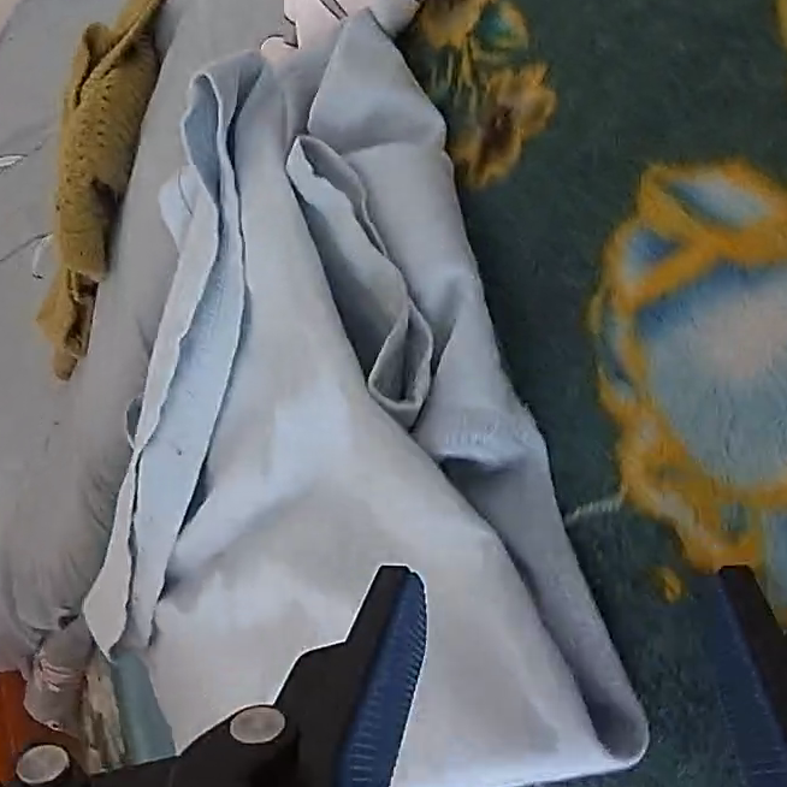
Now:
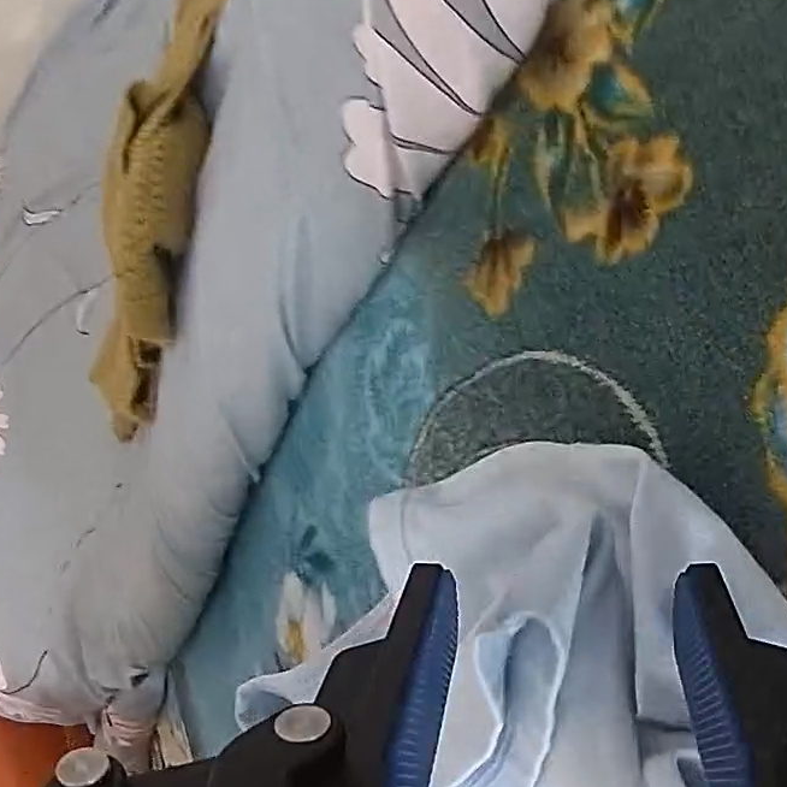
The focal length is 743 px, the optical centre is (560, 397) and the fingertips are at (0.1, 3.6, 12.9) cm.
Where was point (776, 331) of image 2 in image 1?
[613, 245]
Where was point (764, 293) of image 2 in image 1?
[606, 209]
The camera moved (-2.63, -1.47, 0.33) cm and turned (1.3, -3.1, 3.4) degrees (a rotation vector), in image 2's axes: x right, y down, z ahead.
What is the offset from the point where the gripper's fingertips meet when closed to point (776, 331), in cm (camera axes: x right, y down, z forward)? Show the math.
Same point in image 1: (613, 245)
Lens distortion: small
Without the rotation = (613, 245) rotated by (-1.3, 3.1, -3.4) degrees = (645, 258)
Parallax in x = 645 - 776 = -131 px
Pixels from centre = 645 - 560 = 85 px
Depth = (focal length * move right - pixels from centre * move ahead) / parallax = (743 * (-2.63) - 85 * 0.33) / (-131) = (-1954.09 - 28.05) / (-131) = -1982.14 / (-131) = 15.1 cm
Right of the camera = (x - centre x) * depth / focal length = (776 - 560) * 15.1 / 743 = 4.4 cm
Down from the camera = (y - centre y) * depth / focal length = (331 - 397) * 15.1 / 743 = -1.3 cm
From the fingertips = (right, down, depth) - fingertips = (4.4, -1.3, 15.1) - (0.1, 3.6, 12.9) = (4.3, -4.9, 2.2) cm
Would the fingertips close on that exact spot? no
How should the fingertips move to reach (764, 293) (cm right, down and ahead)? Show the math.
Same point in image 1: (606, 209)
Lens distortion: small
Without the rotation = (606, 209) rotated by (-1.3, 3.1, -3.4) degrees = (635, 222)
Parallax in x = 635 - 764 = -129 px
Pixels from centre = 635 - 560 = 75 px
Depth = (focal length * move right - pixels from centre * move ahead) / parallax = (743 * (-2.63) - 75 * 0.33) / (-129) = (-1954.09 - 24.75) / (-129) = -1978.84 / (-129) = 15.3 cm
Right of the camera = (x - centre x) * depth / focal length = (764 - 560) * 15.3 / 743 = 4.2 cm
Down from the camera = (y - centre y) * depth / focal length = (293 - 397) * 15.3 / 743 = -2.1 cm
From the fingertips = (right, down, depth) - fingertips = (4.2, -2.1, 15.3) - (0.1, 3.6, 12.9) = (4.1, -5.7, 2.4) cm
Would the fingertips close on that exact spot? no
